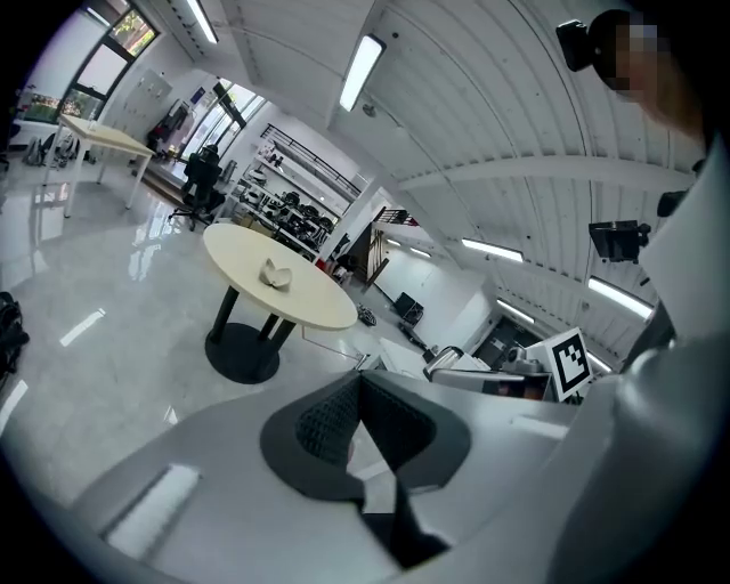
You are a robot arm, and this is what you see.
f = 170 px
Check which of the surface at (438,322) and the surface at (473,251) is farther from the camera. Farther: the surface at (438,322)
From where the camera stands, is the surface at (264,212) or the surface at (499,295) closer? Looks like the surface at (264,212).
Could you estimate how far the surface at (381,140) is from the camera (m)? It's roughly 2.48 meters from the lens.
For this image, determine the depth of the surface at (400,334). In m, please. Looks like 4.72 meters.
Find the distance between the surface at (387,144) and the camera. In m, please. Depth: 2.49 meters.
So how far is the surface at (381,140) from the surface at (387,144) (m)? Looks like 0.12 meters.
